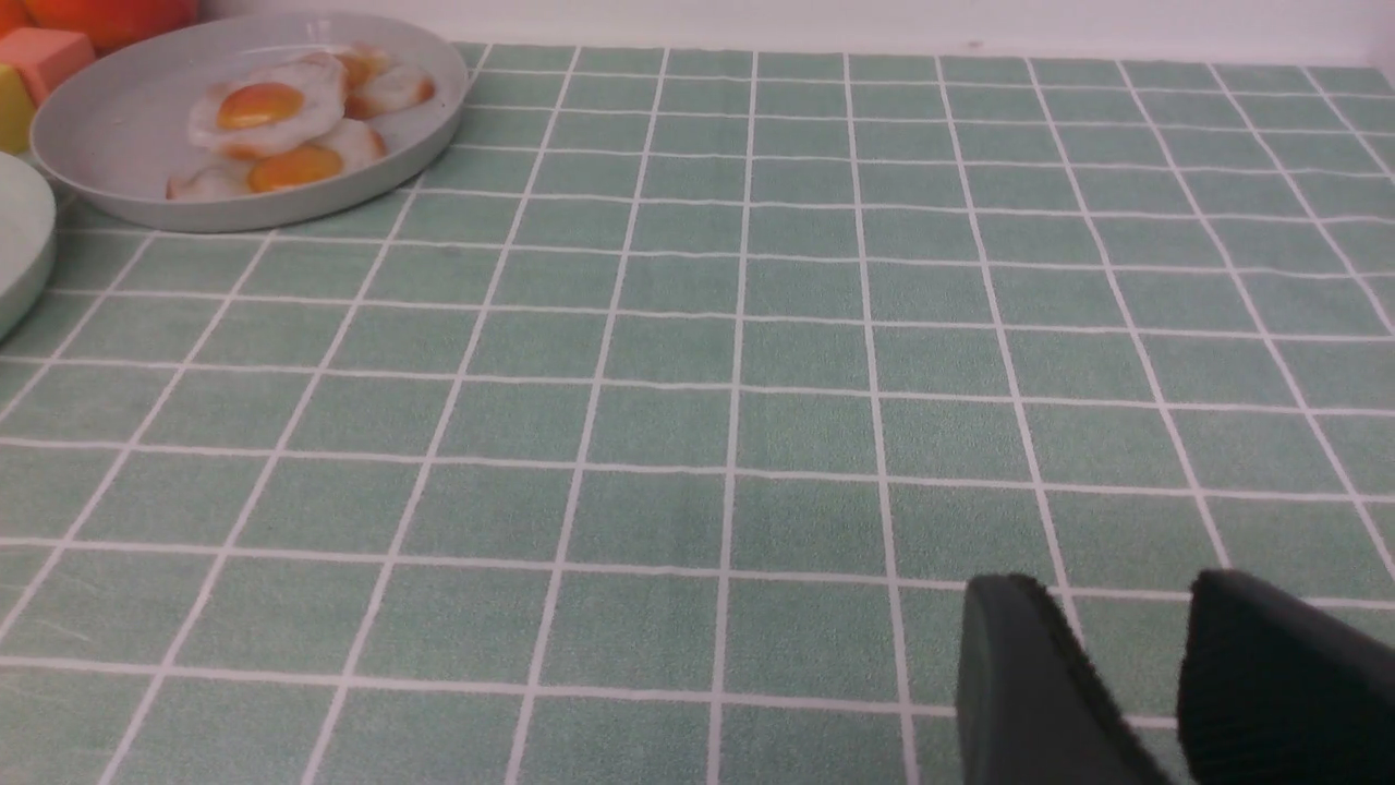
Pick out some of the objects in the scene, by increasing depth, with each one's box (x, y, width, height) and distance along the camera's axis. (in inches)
1. white plate: [0, 154, 56, 183], 15.7 in
2. fried egg: [167, 119, 220, 83], 17.2 in
3. fried egg: [187, 52, 163, 108], 17.4 in
4. yellow block: [0, 63, 36, 92], 17.4 in
5. gray plate: [32, 12, 439, 220], 17.8 in
6. fried egg: [332, 44, 104, 76], 19.1 in

